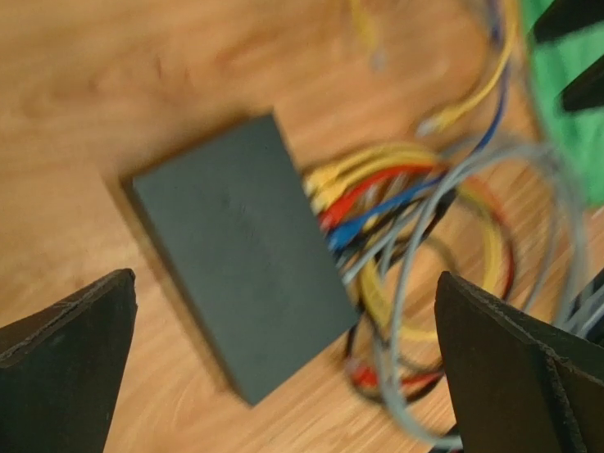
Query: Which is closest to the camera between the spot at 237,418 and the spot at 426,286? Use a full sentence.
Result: Between the spot at 426,286 and the spot at 237,418, the nearer to the camera turns out to be the spot at 237,418.
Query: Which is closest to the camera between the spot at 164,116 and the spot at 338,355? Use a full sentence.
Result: Between the spot at 338,355 and the spot at 164,116, the nearer to the camera turns out to be the spot at 164,116.
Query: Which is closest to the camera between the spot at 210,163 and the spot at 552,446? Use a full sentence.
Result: Between the spot at 552,446 and the spot at 210,163, the nearer to the camera turns out to be the spot at 552,446.
